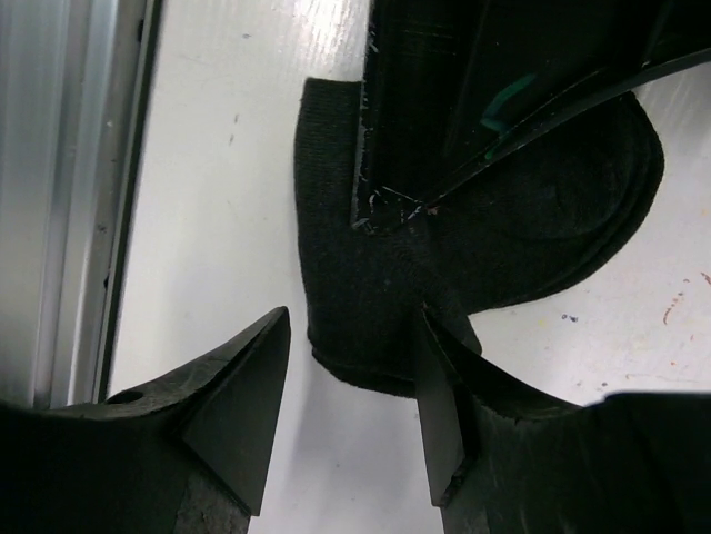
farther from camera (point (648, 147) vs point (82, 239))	Point (82, 239)
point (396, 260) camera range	16 centimeters
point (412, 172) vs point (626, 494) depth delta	9 centimeters
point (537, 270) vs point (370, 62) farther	Point (537, 270)
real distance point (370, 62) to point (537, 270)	10 centimeters
